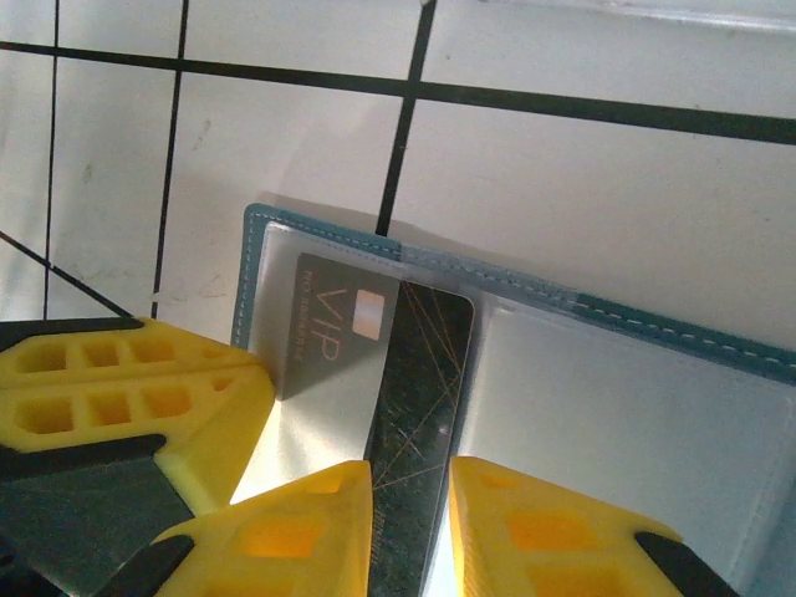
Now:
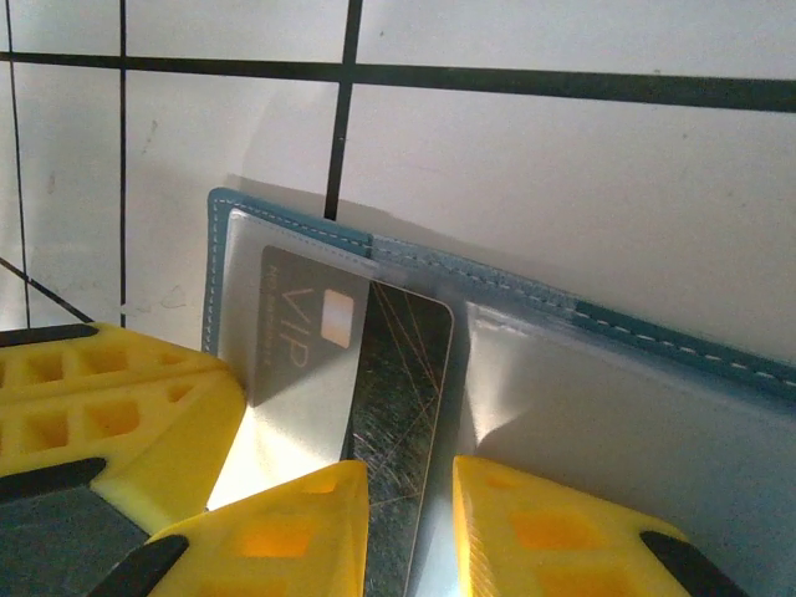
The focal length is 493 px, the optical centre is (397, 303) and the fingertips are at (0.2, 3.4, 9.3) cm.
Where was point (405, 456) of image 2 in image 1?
[429, 433]
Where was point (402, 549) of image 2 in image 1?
[425, 518]
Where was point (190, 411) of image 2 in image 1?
[233, 398]
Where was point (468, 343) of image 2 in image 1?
[487, 330]
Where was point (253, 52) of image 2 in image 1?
[316, 64]
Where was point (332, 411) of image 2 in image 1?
[361, 396]
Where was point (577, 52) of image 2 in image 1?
[627, 86]
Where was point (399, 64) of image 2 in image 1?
[462, 84]
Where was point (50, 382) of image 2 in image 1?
[107, 367]
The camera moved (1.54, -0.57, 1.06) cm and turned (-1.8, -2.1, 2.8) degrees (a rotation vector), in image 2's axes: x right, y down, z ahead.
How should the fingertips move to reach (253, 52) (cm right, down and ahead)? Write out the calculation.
Match in image 1: (316, 64)
Lens distortion: small
Without the rotation = (316, 64) rotated by (1.8, 2.1, -2.8) degrees = (321, 50)
Parallax in x = 321 - 253 = 68 px
Pixels from centre = 321 - 397 = -76 px
Depth = (focal length · move right - pixels from centre · move ahead) / parallax = (493 · 1.54 - (-76) · 1.06) / 68 = (759.22 - (-80.56)) / 68 = 839.78 / 68 = 12.3 cm
Right of the camera = (x - centre x) · depth / focal length = (253 - 397) · 12.3 / 493 = -3.6 cm
Down from the camera = (y - centre y) · depth / focal length = (52 - 303) · 12.3 / 493 = -6.3 cm
From the fingertips = (right, down, depth) - fingertips = (-3.6, -6.3, 12.3) - (0.2, 3.4, 9.3) = (-3.8, -9.7, 3.0) cm
Is that point where the fingertips would close? no
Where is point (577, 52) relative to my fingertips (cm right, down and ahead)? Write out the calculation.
Match in image 1: (627, 86)
Lens distortion: small
Without the rotation = (627, 86) rotated by (1.8, 2.1, -2.8) degrees = (641, 51)
Parallax in x = 641 - 577 = 64 px
Pixels from centre = 641 - 397 = 244 px
Depth = (focal length · move right - pixels from centre · move ahead) / parallax = (493 · 1.54 - 244 · 1.06) / 64 = (759.22 - 258.64) / 64 = 500.58 / 64 = 7.8 cm
Right of the camera = (x - centre x) · depth / focal length = (577 - 397) · 7.8 / 493 = 2.8 cm
Down from the camera = (y - centre y) · depth / focal length = (52 - 303) · 7.8 / 493 = -4.0 cm
From the fingertips = (right, down, depth) - fingertips = (2.8, -4.0, 7.8) - (0.2, 3.4, 9.3) = (2.6, -7.4, -1.5) cm
Is that point where the fingertips would close? no
